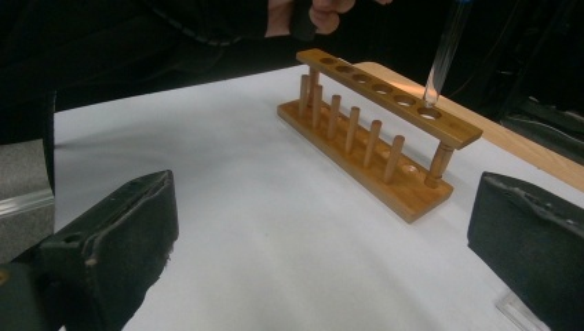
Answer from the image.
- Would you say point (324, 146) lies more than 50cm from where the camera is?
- no
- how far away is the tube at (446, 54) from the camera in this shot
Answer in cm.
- 25.4cm
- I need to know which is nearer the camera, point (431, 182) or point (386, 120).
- point (431, 182)
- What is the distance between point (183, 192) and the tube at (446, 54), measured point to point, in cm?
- 28.0cm
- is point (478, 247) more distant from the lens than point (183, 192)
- no
